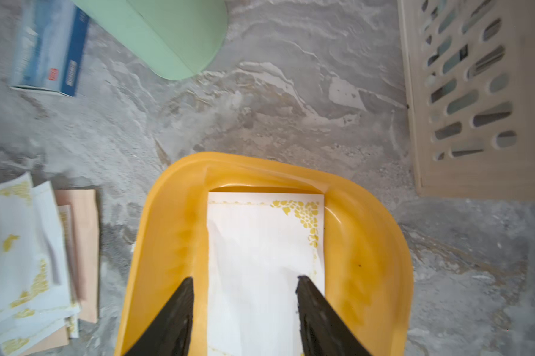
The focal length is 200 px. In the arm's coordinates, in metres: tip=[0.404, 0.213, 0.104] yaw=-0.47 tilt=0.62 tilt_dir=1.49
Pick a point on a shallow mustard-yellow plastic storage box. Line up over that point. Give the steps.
Shallow mustard-yellow plastic storage box: at (369, 279)
Where the gripper would land: (272, 249)
Gap right in the image ~ 0.066 m
Gap up in the image ~ -0.009 m
Image right, in the arm's axes = (cos(yaw), sin(yaw)) = (cos(-0.47), sin(-0.47)) = (0.892, -0.453)
Image up, in the arm's axes = (-sin(yaw), cos(yaw)) = (0.453, 0.892)
Move = gap right * image right + gap up * image up = 0.066 * (0.892, -0.453) + (-0.009) * (0.453, 0.892) = (0.055, -0.038) m
New position = tip + move = (0.404, 0.213) + (0.055, -0.038) = (0.459, 0.175) m
Length of the move = sqrt(0.055**2 + (-0.038)**2) = 0.067 m
Lined up before moving (within 0.02 m)? 0.067 >= 0.02, so no
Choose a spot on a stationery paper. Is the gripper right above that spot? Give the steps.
Stationery paper: at (266, 229)
Where the gripper would land: (272, 249)
Gap right in the image ~ -0.006 m
Gap up in the image ~ 0.016 m
Image right, in the arm's axes = (cos(yaw), sin(yaw)) = (cos(-0.47), sin(-0.47)) = (0.892, -0.453)
Image up, in the arm's axes = (-sin(yaw), cos(yaw)) = (0.453, 0.892)
Move = gap right * image right + gap up * image up = -0.006 * (0.892, -0.453) + 0.016 * (0.453, 0.892) = (0.002, 0.017) m
New position = tip + move = (0.404, 0.213) + (0.002, 0.017) = (0.406, 0.230) m
Length of the move = sqrt(0.002**2 + 0.017**2) = 0.017 m
Lined up (within 0.02 m)? 0.017 < 0.02, so yes
